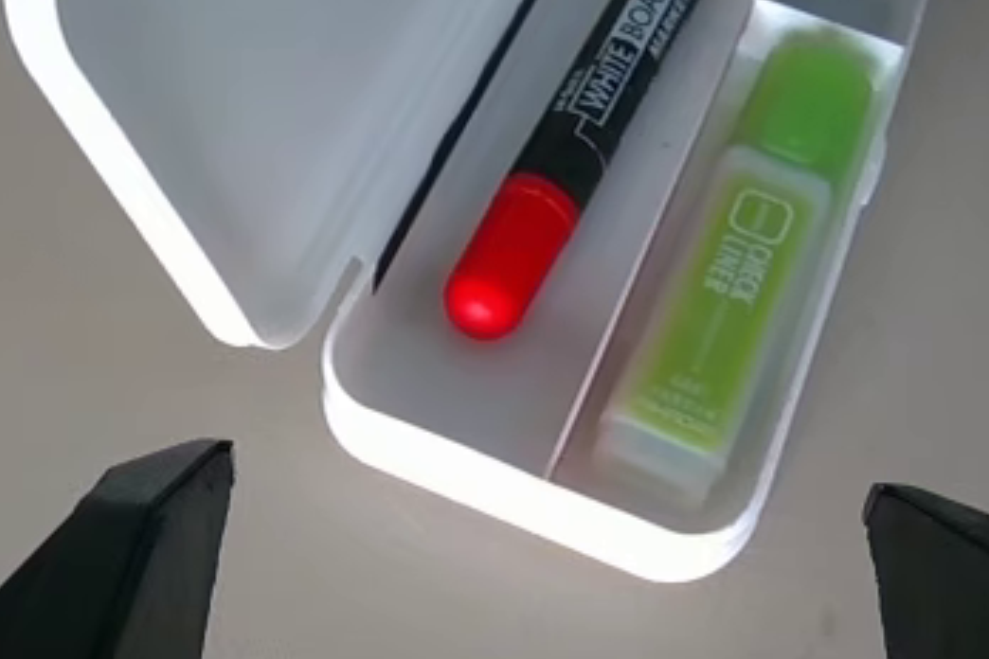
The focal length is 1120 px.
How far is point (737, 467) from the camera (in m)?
0.210
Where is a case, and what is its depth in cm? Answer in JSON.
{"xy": [302, 1], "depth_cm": 19.4}
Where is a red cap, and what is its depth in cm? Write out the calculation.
Pixel: (530, 217)
Edges: (466, 330), (551, 185)
Size in pixels = √((551 - 466)² + (330 - 185)²) = 168 px
Actual size ≈ 3.4 cm
Distance from the camera = focal length · actual size / size in pixels = 1120 · 3.4 / 168 = 22.7 cm
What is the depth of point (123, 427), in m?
0.214
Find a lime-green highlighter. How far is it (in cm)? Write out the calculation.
Pixel: (677, 413)
Edges: (696, 239), (802, 287)
Size in pixels = √((802 - 696)² + (287 - 239)²) = 116 px
Actual size ≈ 2.3 cm
Distance from the camera = focal length · actual size / size in pixels = 1120 · 2.3 / 116 = 22.2 cm
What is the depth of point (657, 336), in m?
0.215
